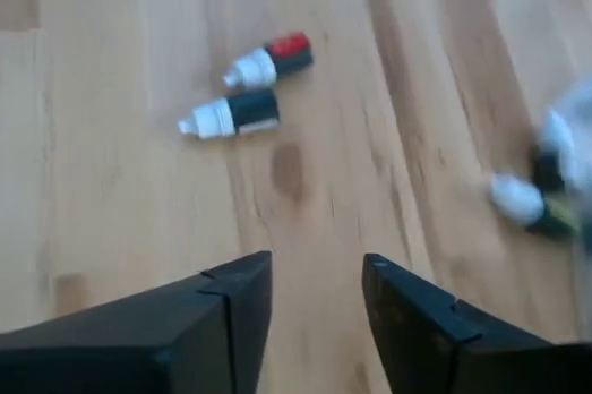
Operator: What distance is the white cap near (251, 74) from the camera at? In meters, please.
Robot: Measured from the camera, the white cap near (251, 74) is 0.177 m away.
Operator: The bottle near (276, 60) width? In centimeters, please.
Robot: For the bottle near (276, 60), the width is 1.7 cm.
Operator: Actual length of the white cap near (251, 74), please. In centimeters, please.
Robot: End to end, the white cap near (251, 74) spans about 2.6 cm.
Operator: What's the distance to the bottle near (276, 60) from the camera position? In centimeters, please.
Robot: From where the picture was taken, the bottle near (276, 60) is about 18.2 cm away.
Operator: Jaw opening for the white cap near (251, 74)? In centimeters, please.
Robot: A grasp on the white cap near (251, 74) requires a jaw opening of about 1.6 cm.
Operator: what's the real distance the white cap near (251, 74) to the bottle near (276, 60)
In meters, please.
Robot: Measured point to point, the white cap near (251, 74) and the bottle near (276, 60) are 0.015 m apart.
